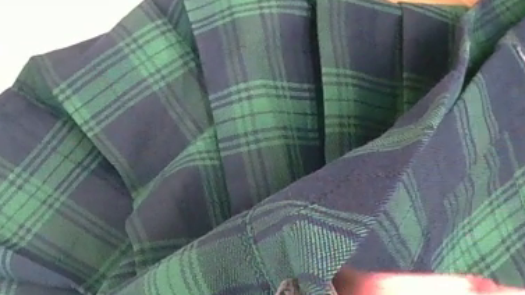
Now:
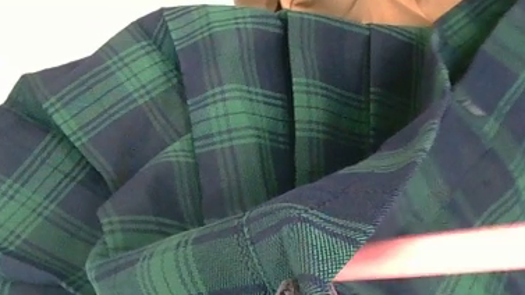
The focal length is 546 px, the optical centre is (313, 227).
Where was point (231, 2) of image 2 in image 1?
out of view
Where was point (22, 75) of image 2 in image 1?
[31, 57]
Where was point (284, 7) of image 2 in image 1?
out of view
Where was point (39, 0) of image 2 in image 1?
out of view
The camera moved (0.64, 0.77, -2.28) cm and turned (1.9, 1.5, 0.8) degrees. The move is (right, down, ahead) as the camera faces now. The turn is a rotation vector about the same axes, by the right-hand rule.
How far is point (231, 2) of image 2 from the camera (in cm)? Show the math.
Match in image 1: out of view, so can't triangulate
Estimated depth ~ 42.2 cm
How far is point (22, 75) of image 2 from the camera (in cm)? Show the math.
Match in image 1: (31, 57)
Lens distortion: small
Without the rotation = (31, 57) rotated by (-1.9, -1.5, -0.8) degrees = (13, 78)
Parallax in x = 13 - 22 = -9 px, too small to triangulate
Estimated depth ~ 36.6 cm
